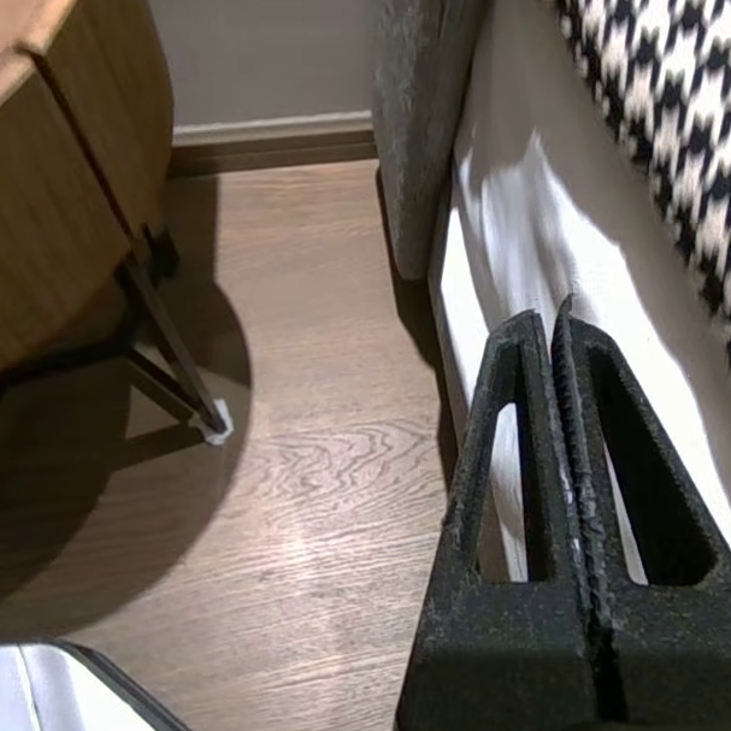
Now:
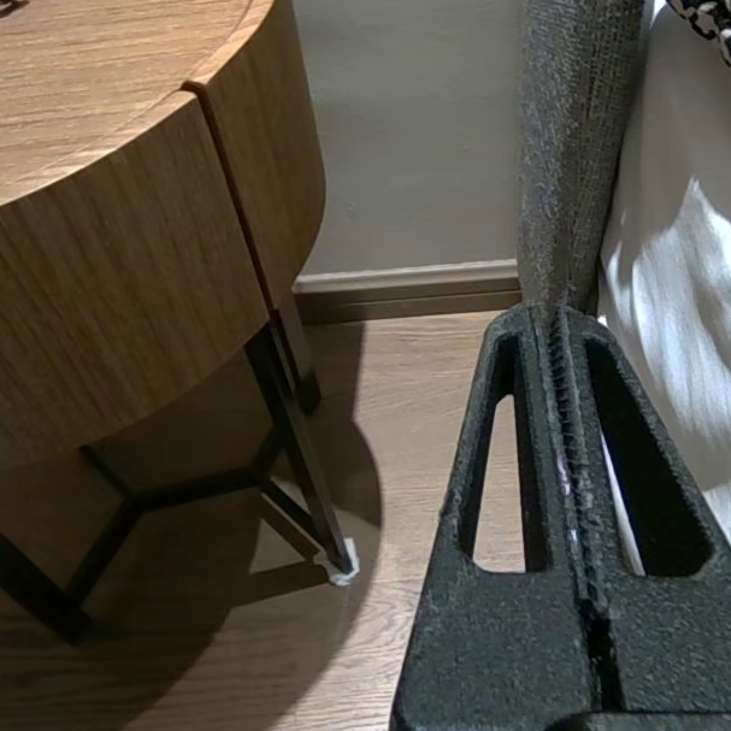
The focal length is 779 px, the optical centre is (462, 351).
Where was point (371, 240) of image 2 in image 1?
[219, 94]
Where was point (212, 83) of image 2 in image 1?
[50, 48]
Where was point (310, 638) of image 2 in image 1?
[192, 495]
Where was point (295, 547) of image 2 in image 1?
[168, 411]
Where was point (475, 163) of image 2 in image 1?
[326, 17]
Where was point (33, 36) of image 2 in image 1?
out of view
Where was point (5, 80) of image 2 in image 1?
out of view
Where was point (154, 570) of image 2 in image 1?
[27, 441]
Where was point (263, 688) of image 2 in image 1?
[151, 542]
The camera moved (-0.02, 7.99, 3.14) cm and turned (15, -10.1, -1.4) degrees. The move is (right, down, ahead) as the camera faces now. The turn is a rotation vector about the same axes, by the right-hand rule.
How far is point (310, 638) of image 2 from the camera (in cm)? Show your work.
Same point in image 1: (192, 495)
Lens distortion: small
With the camera's turn undone = (192, 495) rotated by (-15, 10.1, 1.4) degrees = (317, 704)
Parallax in y = 704 − 638 = 66 px
Pixels from centre = 704 − 351 = 353 px
Depth = (focal length × move down − pixels from centre × move ahead) / parallax = (779 × 7.99 − 353 × 3.14) / 66 = (6224.21 − 1108.42) / 66 = 5115.79 / 66 = 77.5 cm
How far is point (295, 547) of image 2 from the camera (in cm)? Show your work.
Same point in image 1: (168, 411)
Lens distortion: small
With the camera's turn undone = (168, 411) rotated by (-15, 10.1, 1.4) degrees = (302, 611)
Parallax in y = 611 − 547 = 64 px
Pixels from centre = 611 − 351 = 260 px
Depth = (focal length × move down − pixels from centre × move ahead) / parallax = (779 × 7.99 − 260 × 3.14) / 64 = (6224.21 − 816.4) / 64 = 5407.81 / 64 = 84.5 cm
